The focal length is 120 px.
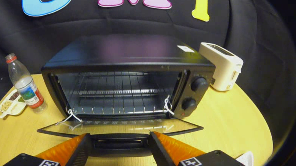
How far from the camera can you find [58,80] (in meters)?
0.18

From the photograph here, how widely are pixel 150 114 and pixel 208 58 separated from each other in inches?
15.63

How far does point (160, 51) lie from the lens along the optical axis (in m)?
0.24

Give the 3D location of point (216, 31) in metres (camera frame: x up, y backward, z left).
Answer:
(0.414, -0.724, -0.512)

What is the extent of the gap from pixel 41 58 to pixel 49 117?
0.43 meters

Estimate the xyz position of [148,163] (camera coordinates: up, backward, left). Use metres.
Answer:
(-0.194, -0.213, -0.012)

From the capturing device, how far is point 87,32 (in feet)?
1.59

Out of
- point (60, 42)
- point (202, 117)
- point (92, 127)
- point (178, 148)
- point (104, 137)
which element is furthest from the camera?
point (60, 42)

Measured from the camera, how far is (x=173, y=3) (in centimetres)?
52.9

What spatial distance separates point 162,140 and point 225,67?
44.4 centimetres

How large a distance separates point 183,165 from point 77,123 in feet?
0.94

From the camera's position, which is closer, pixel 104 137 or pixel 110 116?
pixel 104 137

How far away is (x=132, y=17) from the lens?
0.51 metres

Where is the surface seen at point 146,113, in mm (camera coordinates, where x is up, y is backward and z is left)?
(-87, -298, 2)

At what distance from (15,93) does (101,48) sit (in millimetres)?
439

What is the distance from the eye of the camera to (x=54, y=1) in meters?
0.32

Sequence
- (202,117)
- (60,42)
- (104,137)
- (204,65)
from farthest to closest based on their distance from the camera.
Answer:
(60,42) > (202,117) > (204,65) > (104,137)

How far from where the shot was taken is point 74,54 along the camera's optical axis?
19.9 centimetres

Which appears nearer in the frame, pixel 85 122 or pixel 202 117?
pixel 85 122

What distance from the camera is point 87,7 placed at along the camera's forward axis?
41.0 centimetres

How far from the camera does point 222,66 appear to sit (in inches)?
16.95

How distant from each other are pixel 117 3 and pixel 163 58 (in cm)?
45.8

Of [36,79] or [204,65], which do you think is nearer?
[204,65]
